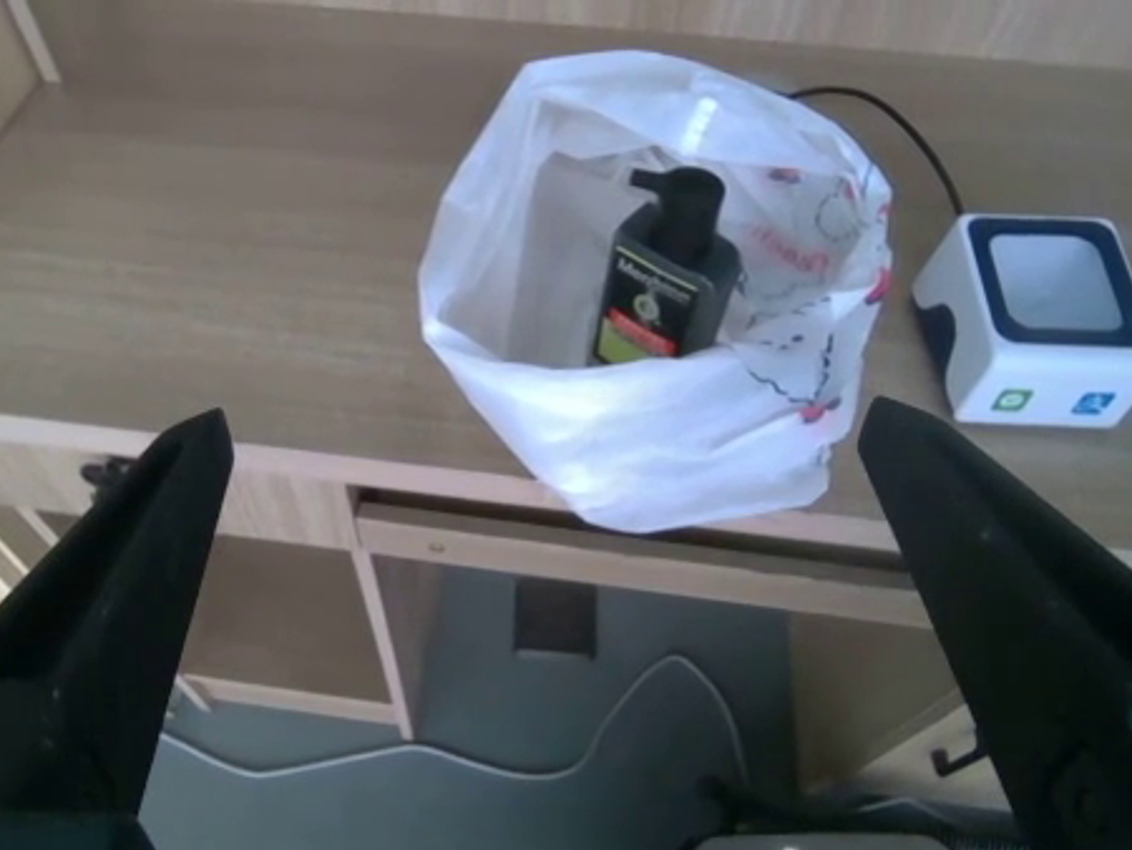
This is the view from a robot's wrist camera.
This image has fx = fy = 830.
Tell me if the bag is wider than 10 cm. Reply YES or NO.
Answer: YES.
